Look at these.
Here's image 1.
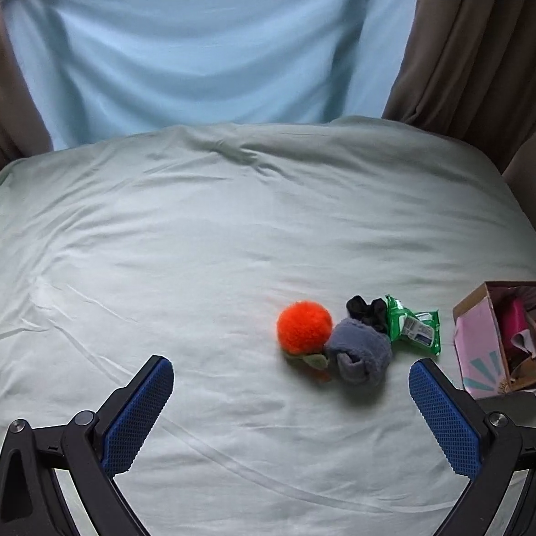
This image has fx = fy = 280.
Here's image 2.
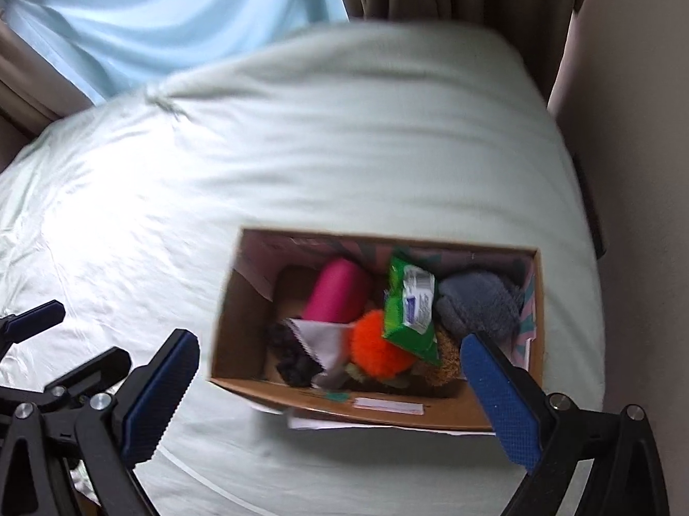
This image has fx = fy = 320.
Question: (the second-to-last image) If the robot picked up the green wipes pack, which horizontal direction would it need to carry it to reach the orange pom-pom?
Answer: left

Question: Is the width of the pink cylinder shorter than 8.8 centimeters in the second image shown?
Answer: Yes

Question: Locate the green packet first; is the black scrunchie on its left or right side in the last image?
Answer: left

